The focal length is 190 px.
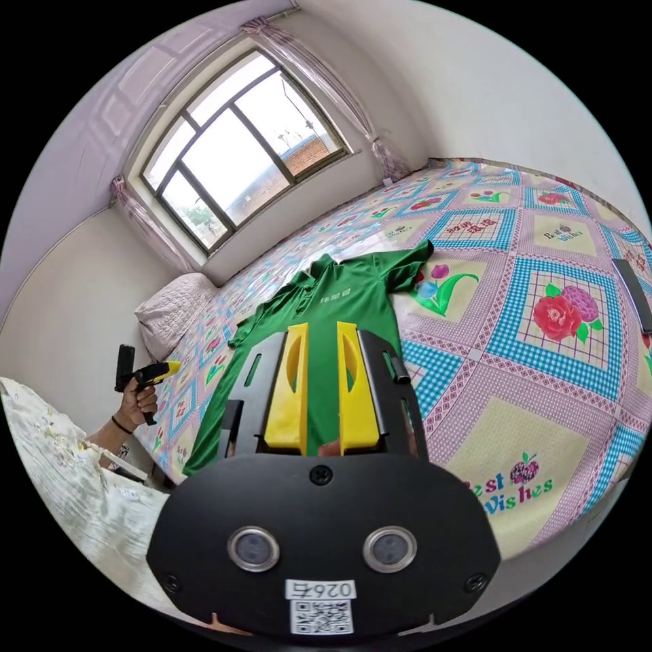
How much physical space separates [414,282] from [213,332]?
1.031m

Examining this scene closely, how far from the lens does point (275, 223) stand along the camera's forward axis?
160.4 cm

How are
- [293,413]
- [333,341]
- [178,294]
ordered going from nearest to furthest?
[293,413] < [333,341] < [178,294]

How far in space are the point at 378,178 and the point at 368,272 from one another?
1.416 meters

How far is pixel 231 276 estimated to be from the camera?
2.028 metres

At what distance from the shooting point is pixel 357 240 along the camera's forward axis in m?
0.695

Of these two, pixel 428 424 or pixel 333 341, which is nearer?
pixel 428 424

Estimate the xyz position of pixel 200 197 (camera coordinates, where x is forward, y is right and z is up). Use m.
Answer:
(1.529, -1.427, 1.473)

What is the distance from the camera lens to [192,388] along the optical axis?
64.0 cm

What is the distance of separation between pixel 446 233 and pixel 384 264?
19.0cm

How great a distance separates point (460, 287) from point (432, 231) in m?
0.269

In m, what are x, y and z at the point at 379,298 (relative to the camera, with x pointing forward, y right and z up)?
(0.365, 0.098, 0.063)

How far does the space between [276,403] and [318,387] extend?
25.5 centimetres

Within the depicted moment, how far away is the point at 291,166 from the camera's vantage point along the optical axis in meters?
1.398

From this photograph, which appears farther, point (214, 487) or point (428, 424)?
point (428, 424)

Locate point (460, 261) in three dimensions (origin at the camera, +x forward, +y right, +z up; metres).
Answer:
(0.313, 0.262, 0.138)

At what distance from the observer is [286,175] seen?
1.440 meters

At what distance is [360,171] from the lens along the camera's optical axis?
124.4cm

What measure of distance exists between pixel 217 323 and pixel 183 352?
1.556ft

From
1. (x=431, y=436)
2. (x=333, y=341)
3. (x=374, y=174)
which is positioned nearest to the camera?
(x=431, y=436)

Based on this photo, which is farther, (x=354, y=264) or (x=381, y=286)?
(x=354, y=264)

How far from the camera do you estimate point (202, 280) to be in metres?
1.916

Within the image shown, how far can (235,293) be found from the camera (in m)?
1.303
